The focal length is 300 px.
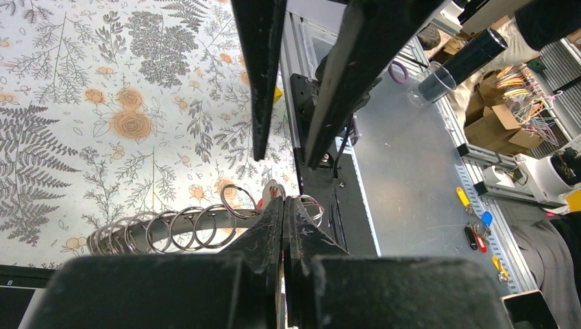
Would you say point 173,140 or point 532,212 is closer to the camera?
point 173,140

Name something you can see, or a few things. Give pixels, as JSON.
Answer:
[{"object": "keyring", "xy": [179, 226]}]

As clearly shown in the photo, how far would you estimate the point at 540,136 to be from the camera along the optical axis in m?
2.551

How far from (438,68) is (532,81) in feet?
9.657

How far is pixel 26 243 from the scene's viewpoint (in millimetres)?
263

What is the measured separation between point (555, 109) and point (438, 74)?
3407mm

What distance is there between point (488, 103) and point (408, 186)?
2817 millimetres

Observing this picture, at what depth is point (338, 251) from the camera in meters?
0.081

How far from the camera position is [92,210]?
30.1 cm

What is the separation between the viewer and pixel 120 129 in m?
0.357

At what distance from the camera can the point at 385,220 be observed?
50.6cm

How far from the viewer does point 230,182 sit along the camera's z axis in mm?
396

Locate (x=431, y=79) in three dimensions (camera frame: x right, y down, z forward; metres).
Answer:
(0.360, -0.225, 0.752)

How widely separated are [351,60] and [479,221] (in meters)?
0.703

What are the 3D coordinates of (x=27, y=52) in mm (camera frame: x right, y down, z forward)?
(-314, -137, 346)

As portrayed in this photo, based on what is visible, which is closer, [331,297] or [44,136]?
[331,297]

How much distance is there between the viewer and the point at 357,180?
51.7 centimetres

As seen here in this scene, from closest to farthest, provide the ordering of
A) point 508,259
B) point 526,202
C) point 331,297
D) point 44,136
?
point 331,297
point 44,136
point 508,259
point 526,202
